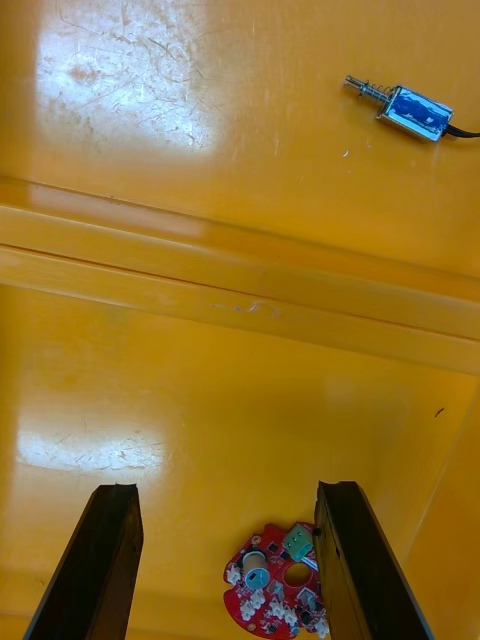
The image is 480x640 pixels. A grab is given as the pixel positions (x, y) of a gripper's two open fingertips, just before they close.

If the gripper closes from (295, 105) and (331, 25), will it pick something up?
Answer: No

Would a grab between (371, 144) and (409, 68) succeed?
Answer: Yes

